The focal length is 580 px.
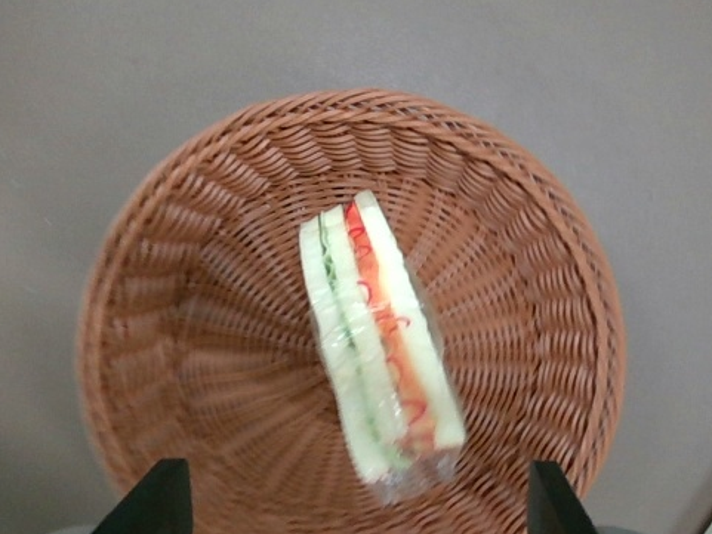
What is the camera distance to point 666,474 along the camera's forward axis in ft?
1.163

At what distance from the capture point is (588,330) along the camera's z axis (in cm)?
30.0

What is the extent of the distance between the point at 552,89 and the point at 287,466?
0.280m

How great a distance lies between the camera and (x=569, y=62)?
1.102 feet

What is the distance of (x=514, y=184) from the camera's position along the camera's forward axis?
293mm

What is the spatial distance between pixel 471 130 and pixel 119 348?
0.726ft

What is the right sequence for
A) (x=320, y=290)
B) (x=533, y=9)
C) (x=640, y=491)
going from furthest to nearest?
(x=640, y=491), (x=533, y=9), (x=320, y=290)

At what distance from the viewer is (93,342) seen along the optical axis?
31.1 cm

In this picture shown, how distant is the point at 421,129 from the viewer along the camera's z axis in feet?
0.943

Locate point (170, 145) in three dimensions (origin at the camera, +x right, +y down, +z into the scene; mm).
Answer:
(-109, -72, 354)

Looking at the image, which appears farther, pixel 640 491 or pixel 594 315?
pixel 640 491

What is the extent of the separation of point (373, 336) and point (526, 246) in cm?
11.7

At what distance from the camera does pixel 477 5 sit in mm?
336

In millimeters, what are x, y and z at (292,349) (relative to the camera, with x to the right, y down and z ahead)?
(-37, 50, 346)

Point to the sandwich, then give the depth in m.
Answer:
[373, 345], 0.255 m

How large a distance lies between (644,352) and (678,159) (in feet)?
0.402

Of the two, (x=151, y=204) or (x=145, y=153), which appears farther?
(x=145, y=153)

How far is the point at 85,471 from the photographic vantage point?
375 mm
